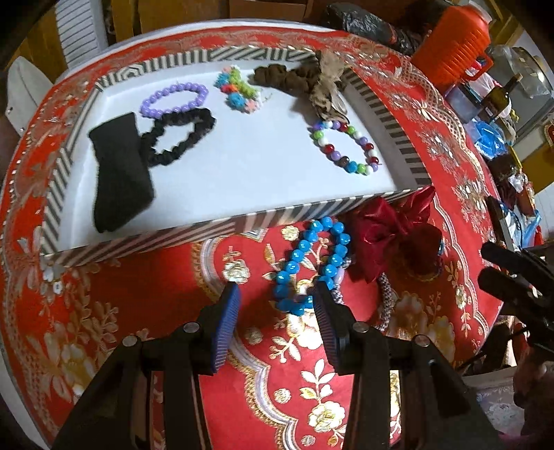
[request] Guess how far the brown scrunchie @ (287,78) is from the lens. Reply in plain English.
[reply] 19.6 centimeters or so.
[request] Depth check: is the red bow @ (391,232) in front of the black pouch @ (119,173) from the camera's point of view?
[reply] No
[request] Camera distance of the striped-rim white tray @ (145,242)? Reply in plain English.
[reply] Around 11.0 centimeters.
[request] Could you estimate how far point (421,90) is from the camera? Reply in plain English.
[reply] Depth: 31.3 centimeters.
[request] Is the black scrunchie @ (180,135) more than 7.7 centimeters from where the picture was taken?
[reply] Yes
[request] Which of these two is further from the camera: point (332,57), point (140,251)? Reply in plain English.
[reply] My answer is point (332,57).
